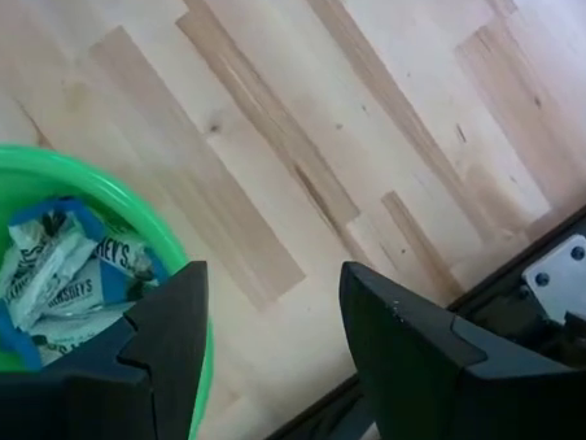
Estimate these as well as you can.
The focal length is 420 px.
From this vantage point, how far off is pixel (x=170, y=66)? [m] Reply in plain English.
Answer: I'd say 0.281 metres.
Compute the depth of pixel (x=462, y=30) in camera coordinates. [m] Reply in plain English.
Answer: I'd say 0.309 metres.
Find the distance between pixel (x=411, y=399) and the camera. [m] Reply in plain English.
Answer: It's roughly 0.075 metres from the lens.
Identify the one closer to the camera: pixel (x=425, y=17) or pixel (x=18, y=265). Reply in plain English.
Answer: Pretty sure it's pixel (x=18, y=265).
